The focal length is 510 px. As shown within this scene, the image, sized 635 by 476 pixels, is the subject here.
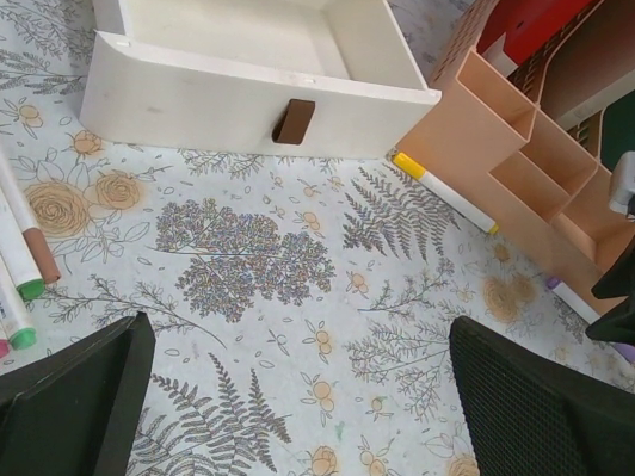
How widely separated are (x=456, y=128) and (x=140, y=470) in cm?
36.3

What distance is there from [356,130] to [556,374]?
338 millimetres

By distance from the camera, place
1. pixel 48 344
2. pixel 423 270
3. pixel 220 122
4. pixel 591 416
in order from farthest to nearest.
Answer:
pixel 423 270 → pixel 220 122 → pixel 48 344 → pixel 591 416

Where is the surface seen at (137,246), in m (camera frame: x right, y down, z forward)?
(-0.111, 0.005, 0.314)

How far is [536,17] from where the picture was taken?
0.46m

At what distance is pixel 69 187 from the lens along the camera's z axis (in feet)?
1.02

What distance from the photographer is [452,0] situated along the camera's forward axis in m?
0.72

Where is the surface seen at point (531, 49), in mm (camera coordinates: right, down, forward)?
(191, -168, 466)

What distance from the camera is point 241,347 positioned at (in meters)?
0.32

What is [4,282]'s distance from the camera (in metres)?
0.26

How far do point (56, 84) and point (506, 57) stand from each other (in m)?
0.38

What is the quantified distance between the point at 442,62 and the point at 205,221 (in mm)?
363

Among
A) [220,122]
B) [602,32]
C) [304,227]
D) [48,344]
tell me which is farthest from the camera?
[602,32]

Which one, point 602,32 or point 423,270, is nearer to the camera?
point 423,270

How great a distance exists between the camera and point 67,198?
306 mm

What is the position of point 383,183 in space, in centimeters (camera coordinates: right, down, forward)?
(5.8, -4.8, 46.1)

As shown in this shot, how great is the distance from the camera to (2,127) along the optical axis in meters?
0.31

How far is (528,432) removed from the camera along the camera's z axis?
95 mm

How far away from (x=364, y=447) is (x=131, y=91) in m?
0.26

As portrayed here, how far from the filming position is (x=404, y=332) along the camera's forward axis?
1.276 feet

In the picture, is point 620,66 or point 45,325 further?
point 620,66

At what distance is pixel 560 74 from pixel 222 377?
44.6cm
